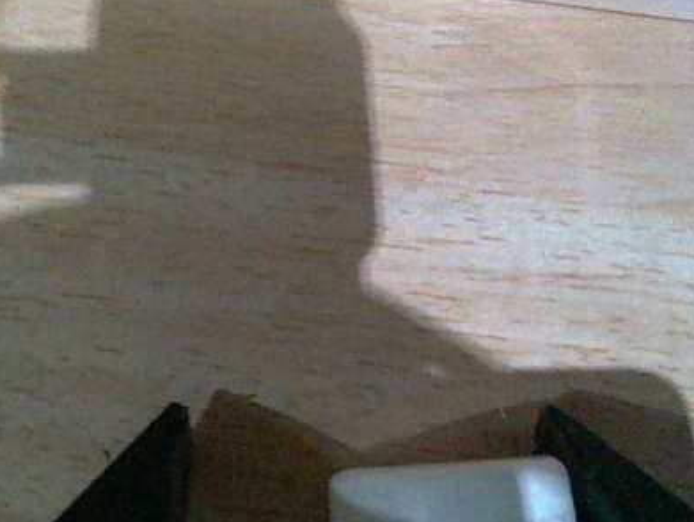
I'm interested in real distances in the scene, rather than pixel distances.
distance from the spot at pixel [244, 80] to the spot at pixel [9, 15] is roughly 4.3 cm
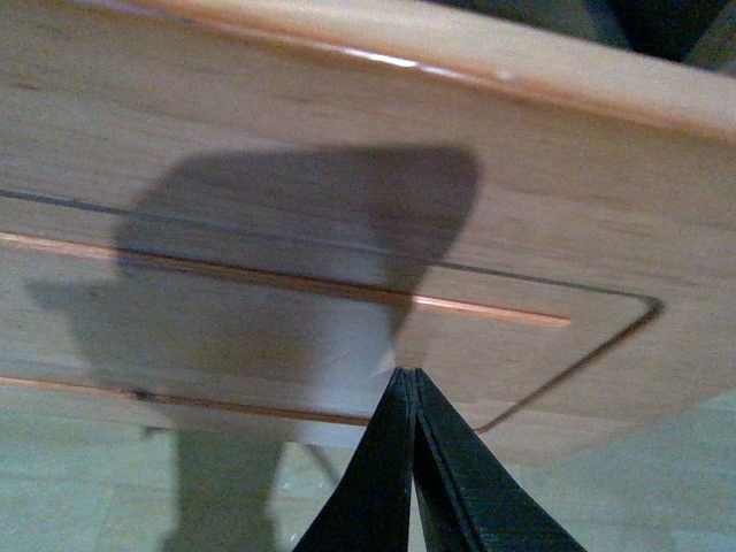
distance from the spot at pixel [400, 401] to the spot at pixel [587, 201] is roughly 4.8 cm
